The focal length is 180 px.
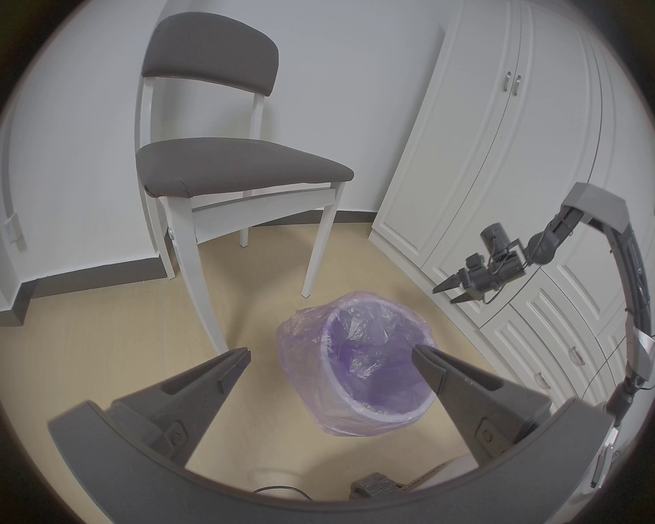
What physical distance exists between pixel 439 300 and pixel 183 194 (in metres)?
0.97

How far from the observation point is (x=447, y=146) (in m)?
0.59

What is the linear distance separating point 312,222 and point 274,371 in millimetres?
853

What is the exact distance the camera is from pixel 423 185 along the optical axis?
738mm

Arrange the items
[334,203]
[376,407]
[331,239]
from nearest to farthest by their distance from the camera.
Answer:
[376,407]
[334,203]
[331,239]

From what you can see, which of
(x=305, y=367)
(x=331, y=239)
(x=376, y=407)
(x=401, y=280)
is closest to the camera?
(x=376, y=407)

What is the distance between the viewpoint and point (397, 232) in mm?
913

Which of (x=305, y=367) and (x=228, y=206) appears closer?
(x=228, y=206)

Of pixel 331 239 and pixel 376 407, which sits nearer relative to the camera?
pixel 376 407

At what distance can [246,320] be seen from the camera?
485 millimetres

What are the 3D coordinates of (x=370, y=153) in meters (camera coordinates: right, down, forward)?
(0.261, -0.658, 0.933)

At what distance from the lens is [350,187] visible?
104.0 cm

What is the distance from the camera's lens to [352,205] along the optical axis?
1.15m

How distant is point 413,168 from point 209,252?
101.6cm

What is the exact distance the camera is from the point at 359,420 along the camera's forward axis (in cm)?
18.5

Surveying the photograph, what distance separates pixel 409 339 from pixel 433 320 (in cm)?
47.8

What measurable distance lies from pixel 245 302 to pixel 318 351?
37.8 centimetres

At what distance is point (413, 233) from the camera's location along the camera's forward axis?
0.83 meters

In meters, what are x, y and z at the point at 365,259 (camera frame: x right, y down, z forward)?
(0.205, -0.019, 0.917)

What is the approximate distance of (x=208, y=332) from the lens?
0.898 ft

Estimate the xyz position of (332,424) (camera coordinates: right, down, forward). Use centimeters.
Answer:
(0.9, 24.2, 20.7)

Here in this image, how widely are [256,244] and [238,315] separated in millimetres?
377
